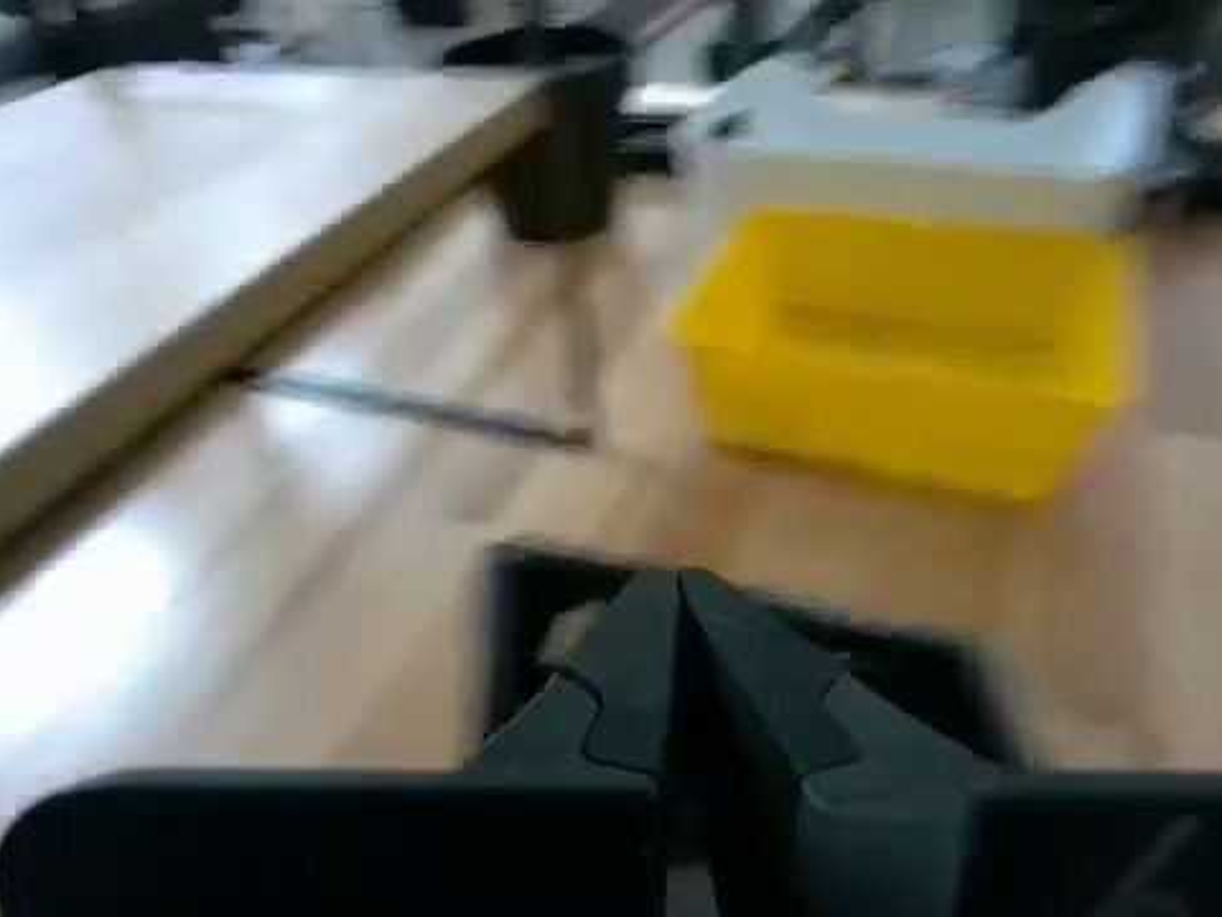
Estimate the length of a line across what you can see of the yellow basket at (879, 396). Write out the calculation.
Actual size ≈ 14.5 cm
Edge pixels: (679, 336), (1133, 376)
Size in pixels = sqrt((1133 - 679)^2 + (376 - 336)^2) = 456 px
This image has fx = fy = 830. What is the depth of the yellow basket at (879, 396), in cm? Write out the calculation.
Depth = focal length * actual size / size in pixels = 830 * 14.5 / 456 = 26.4 cm
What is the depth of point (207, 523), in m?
0.337
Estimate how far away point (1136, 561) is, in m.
0.273
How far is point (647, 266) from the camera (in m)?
0.467
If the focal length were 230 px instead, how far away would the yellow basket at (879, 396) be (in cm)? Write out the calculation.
Depth = focal length * actual size / size in pixels = 230 * 14.5 / 456 = 7.3 cm
